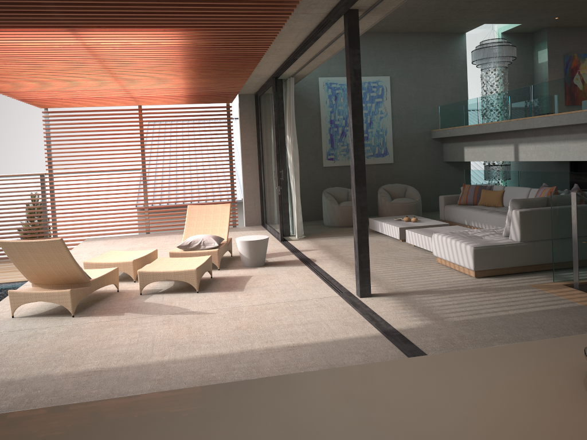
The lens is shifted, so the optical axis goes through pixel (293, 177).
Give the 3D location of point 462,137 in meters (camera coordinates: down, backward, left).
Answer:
(-0.91, -11.38, -3.80)

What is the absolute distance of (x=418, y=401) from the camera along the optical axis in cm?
118

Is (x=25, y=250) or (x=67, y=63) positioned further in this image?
(x=67, y=63)

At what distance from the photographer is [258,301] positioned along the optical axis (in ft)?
17.6

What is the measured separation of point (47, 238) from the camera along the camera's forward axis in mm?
10646

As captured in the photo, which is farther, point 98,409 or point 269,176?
point 269,176

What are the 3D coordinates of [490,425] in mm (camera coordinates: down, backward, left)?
(521, -1065, -414)

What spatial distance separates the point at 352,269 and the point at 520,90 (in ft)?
16.7

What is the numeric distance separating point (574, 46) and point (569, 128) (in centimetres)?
539

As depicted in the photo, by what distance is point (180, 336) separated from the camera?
4399 mm

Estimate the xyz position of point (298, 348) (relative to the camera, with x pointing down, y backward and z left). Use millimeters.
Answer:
(1347, -3985, -38)

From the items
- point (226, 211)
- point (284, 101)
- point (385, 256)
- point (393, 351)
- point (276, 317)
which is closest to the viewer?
point (393, 351)

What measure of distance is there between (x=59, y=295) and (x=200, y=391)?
441cm

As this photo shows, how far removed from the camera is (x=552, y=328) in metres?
4.09

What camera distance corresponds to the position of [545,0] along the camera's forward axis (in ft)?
32.5

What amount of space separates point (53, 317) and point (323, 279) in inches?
117

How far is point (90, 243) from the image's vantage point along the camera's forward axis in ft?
32.9

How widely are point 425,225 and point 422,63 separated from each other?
17.1 ft

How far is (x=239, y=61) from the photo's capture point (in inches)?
258

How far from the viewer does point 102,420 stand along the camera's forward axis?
1166 mm

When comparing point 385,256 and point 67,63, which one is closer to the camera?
point 67,63

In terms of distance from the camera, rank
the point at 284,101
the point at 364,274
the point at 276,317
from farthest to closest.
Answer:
the point at 284,101, the point at 364,274, the point at 276,317

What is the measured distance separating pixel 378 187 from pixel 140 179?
287 inches
